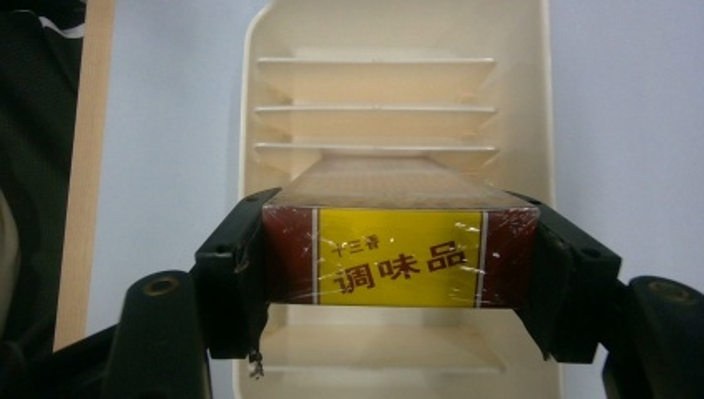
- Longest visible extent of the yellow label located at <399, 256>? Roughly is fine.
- 4 centimeters.
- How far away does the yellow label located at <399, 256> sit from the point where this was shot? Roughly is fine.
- 8 centimeters.
